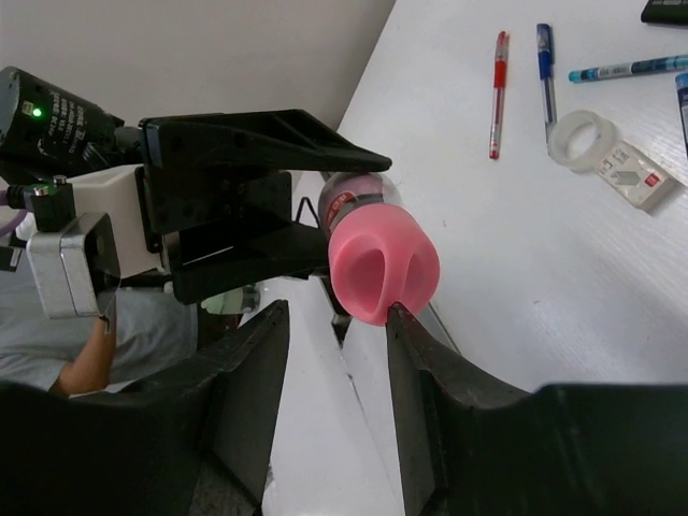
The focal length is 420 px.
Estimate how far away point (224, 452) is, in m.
0.077
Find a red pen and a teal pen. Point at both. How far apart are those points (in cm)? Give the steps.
Red pen: at (502, 40), depth ~ 48.4 cm
Teal pen: at (591, 72), depth ~ 37.8 cm
Difference in the image plane ~ 9.4 cm
Depth difference = 48.4 - 37.8 = 10.6 cm
Total distance = sqrt(difference in the image plane**2 + depth difference**2) = sqrt(9.4**2 + 10.6**2) = 14.2 cm
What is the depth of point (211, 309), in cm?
98.9
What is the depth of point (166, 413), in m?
0.054
